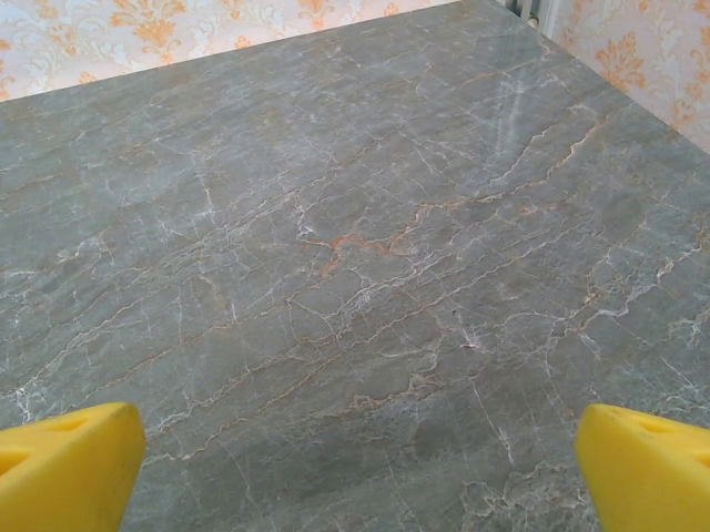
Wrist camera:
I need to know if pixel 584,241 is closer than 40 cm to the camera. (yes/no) Yes
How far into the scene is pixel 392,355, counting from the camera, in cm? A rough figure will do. 18 cm
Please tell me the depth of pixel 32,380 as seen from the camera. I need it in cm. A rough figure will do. 19 cm
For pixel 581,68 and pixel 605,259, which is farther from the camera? Pixel 581,68
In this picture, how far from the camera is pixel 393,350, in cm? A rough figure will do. 18 cm
